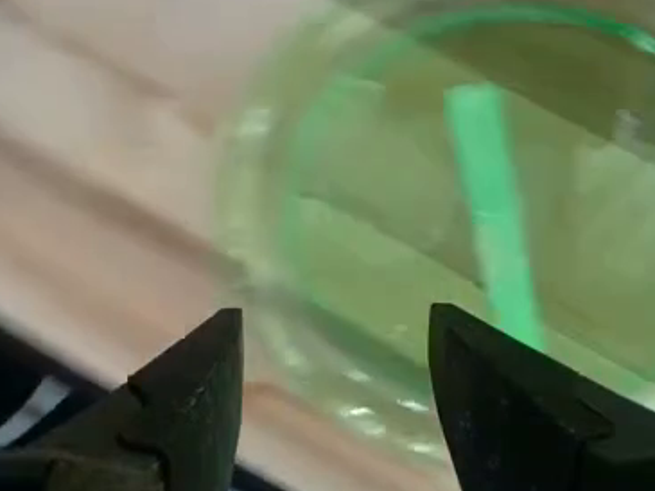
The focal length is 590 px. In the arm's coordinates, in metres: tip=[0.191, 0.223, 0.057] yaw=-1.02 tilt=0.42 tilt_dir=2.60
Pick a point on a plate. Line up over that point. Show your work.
Plate: at (503, 196)
Where the gripper would land: (413, 181)
Gap right in the image ≈ 0.024 m
Gap up in the image ≈ -0.002 m
Image right, in the arm's axes = (cos(yaw), sin(yaw)) = (cos(-1.02), sin(-1.02)) = (0.523, -0.852)
Image up, in the arm's axes = (-sin(yaw), cos(yaw)) = (0.852, 0.523)
Move = gap right × image right + gap up × image up = 0.024 × (0.523, -0.852) + (-0.002) × (0.852, 0.523) = (0.011, -0.021) m
New position = tip + move = (0.191, 0.223) + (0.011, -0.021) = (0.202, 0.202) m
Length of the move = √(0.011² + (-0.021)²) = 0.024 m
Already lined up (within 0.02 m)? 0.024 ≥ 0.02, so no
